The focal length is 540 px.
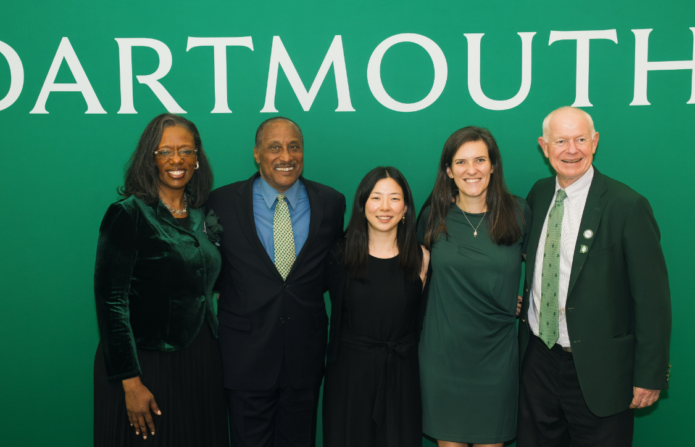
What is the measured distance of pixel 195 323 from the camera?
2264 mm

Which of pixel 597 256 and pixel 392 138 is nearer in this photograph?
pixel 597 256

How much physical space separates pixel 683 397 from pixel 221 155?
2.84 m

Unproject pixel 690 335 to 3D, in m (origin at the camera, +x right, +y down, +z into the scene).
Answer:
(1.85, 0.61, 2.93)

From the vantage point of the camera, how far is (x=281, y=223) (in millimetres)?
2454

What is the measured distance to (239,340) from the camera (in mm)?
2388

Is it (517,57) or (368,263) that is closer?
(368,263)

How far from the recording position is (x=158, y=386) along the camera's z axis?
222 cm

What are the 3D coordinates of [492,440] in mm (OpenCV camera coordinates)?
(648, 968, 2406)

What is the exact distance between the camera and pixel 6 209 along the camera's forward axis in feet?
9.61

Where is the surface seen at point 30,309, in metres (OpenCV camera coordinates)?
(-1.74, 0.47, 2.97)

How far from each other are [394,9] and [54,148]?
1.96 m

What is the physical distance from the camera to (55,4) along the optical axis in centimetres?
286

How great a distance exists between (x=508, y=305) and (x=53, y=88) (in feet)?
8.40

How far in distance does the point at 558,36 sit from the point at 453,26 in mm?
545

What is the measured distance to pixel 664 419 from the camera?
117 inches

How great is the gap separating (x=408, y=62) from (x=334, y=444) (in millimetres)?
1940

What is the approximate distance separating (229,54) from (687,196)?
2529mm

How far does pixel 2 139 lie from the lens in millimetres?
2902

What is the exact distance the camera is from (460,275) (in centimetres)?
236

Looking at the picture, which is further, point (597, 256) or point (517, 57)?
point (517, 57)
